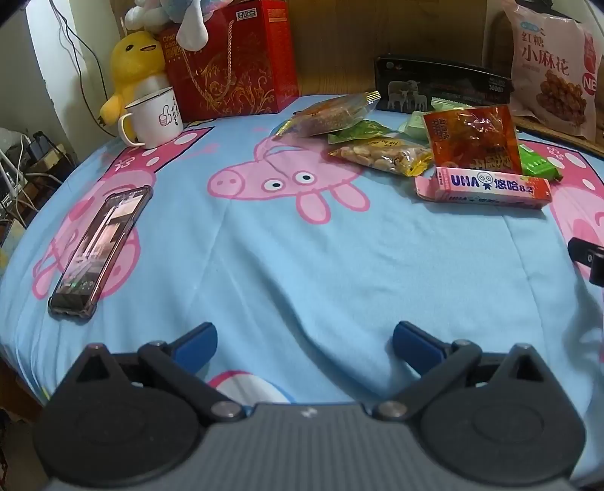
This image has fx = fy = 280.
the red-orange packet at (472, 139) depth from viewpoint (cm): 19.4
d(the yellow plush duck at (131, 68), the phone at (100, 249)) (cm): 34.6
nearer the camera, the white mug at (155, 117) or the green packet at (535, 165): green packet
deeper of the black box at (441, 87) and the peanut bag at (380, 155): black box
